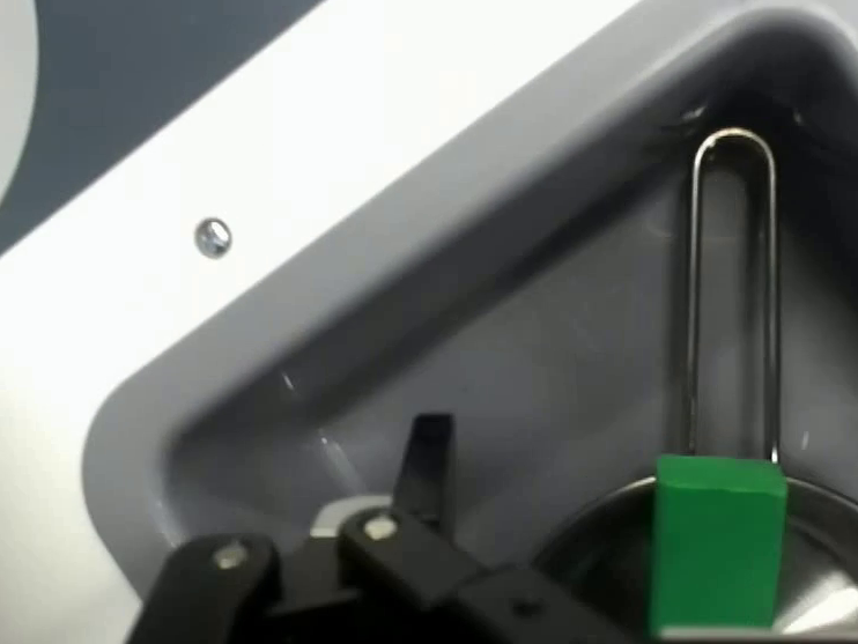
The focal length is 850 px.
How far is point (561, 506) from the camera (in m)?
0.236
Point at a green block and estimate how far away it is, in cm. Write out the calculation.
Pixel: (719, 493)
Edge pixels: (652, 544), (779, 552)
Size in the image = sqrt((779 - 652)^2 + (552 - 544)^2) = 127 px
Real size: about 2.9 cm
Depth = focal length * real size / size in the image = 850 * 2.9 / 127 = 19.4 cm
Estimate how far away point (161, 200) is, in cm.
17.1
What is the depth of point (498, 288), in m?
0.229
